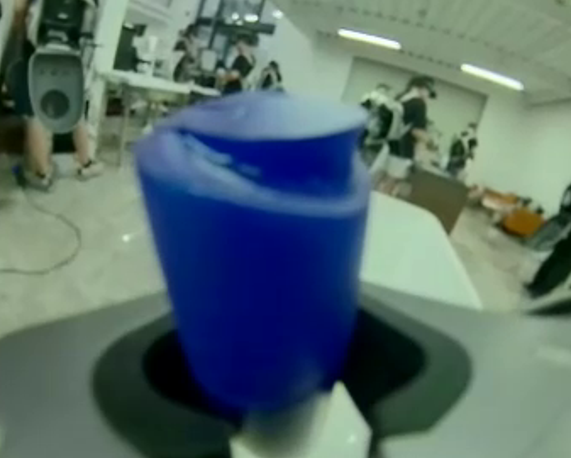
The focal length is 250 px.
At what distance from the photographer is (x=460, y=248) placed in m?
2.834

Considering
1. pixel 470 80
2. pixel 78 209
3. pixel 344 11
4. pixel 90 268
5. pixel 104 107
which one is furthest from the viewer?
pixel 470 80

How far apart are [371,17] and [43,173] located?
4902 millimetres

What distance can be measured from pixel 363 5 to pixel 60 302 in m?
4.808

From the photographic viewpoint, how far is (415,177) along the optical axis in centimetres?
193.2

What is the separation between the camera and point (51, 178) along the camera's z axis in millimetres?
1335

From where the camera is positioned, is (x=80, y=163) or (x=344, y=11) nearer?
(x=80, y=163)

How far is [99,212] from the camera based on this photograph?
54.68 inches

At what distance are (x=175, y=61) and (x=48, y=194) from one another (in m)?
2.099

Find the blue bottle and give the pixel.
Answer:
(255, 238)

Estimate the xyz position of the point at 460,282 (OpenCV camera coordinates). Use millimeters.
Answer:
(603, 215, 832)

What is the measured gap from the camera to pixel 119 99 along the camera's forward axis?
2.025 metres

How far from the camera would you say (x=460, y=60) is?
12.109ft

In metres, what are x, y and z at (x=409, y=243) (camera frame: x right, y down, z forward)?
(0.704, 0.106, 1.429)

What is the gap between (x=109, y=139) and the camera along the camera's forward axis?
90.68 inches

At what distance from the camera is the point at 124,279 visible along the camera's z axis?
43.53 inches

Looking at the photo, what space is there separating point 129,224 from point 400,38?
5226 mm

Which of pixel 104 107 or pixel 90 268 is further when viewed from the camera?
pixel 104 107
